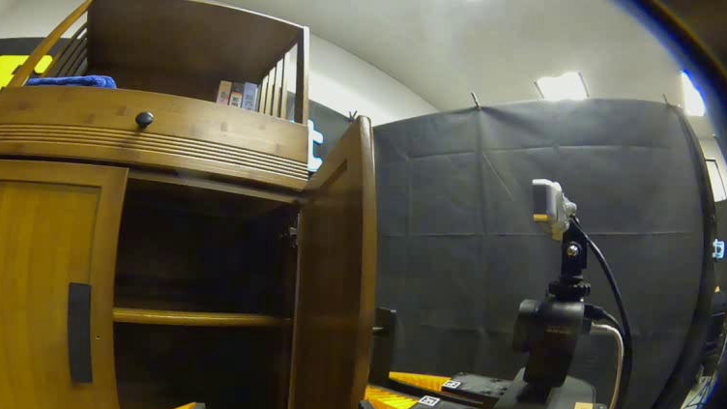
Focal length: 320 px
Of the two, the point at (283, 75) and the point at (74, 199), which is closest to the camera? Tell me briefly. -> The point at (74, 199) is closest.
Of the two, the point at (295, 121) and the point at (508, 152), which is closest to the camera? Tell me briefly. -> The point at (295, 121) is closest.
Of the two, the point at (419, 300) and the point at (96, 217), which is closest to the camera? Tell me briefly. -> The point at (96, 217) is closest.
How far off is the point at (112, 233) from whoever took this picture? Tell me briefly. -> Looks like 0.300 m.
